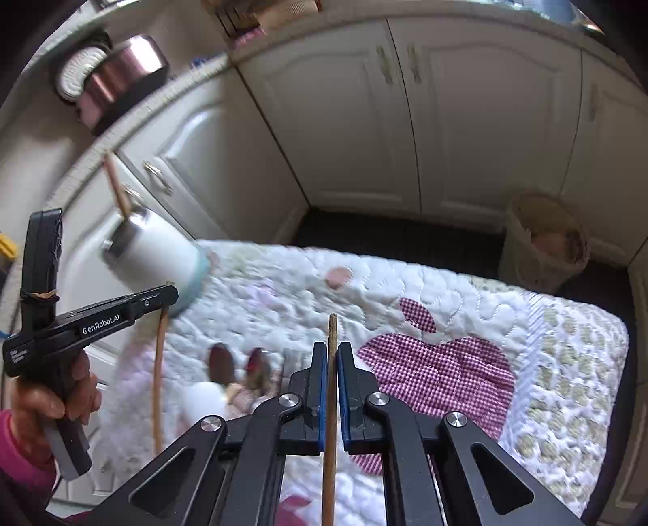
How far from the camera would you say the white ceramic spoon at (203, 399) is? 20.2cm
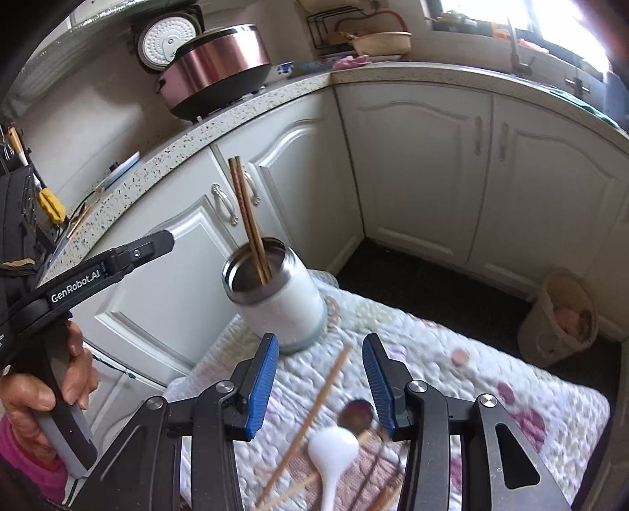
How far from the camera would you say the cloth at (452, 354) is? 24.8cm
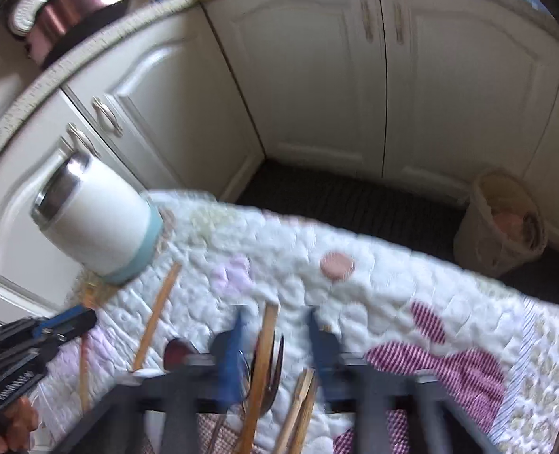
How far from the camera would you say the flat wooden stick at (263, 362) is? 13.4cm
